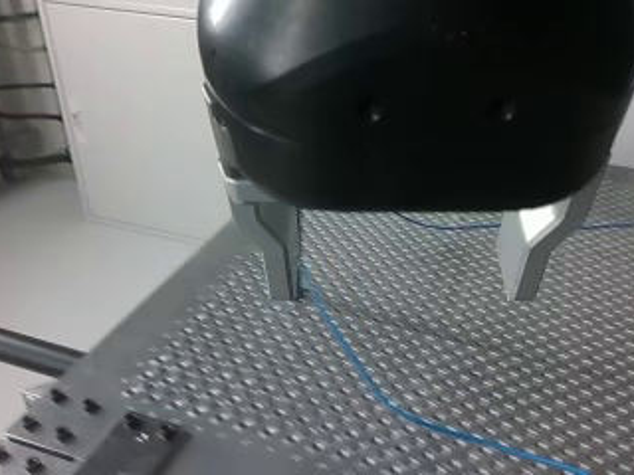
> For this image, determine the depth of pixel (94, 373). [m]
Looks like 0.51 meters.
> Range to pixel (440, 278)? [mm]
634 millimeters from the camera.
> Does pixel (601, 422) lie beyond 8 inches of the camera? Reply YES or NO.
YES.
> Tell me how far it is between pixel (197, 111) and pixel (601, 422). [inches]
~56 inches
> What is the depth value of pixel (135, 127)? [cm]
Close to 179 centimeters.
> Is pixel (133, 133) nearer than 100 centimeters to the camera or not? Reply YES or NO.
NO.
